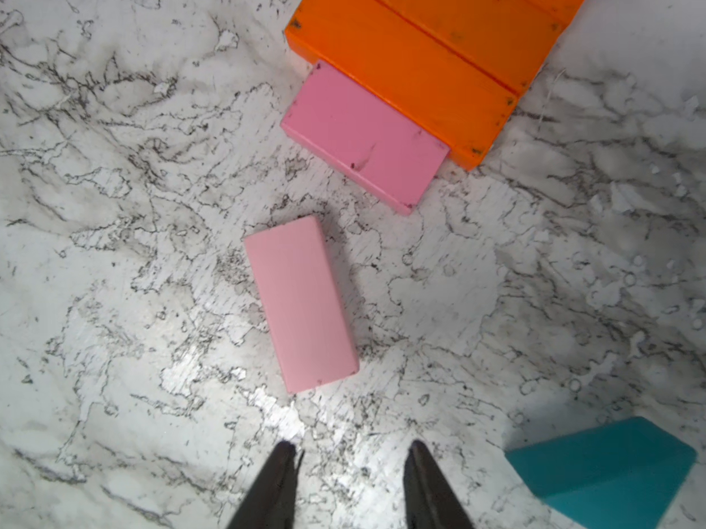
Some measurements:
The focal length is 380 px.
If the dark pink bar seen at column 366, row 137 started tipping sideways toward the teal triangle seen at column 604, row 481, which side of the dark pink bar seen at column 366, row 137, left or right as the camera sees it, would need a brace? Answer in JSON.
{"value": "right"}
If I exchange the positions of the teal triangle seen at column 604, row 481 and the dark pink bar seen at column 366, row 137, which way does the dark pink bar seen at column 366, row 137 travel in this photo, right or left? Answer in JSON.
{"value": "right"}
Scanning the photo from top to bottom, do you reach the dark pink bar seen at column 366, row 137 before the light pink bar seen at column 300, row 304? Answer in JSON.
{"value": "yes"}
